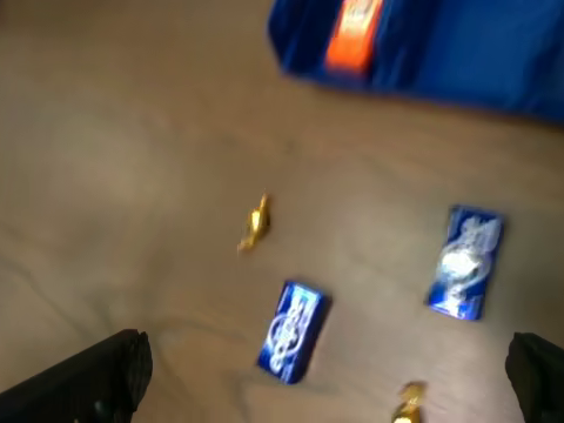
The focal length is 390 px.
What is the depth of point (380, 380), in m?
0.30
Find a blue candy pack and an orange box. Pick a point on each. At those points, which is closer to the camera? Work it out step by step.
Blue candy pack: at (474, 233), depth ≈ 26.2 cm
Orange box: at (351, 42), depth ≈ 30.1 cm
Compare the depths: 26.2 < 30.1
Closer to the camera: blue candy pack
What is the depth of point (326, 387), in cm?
31.2
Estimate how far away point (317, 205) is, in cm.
34.3
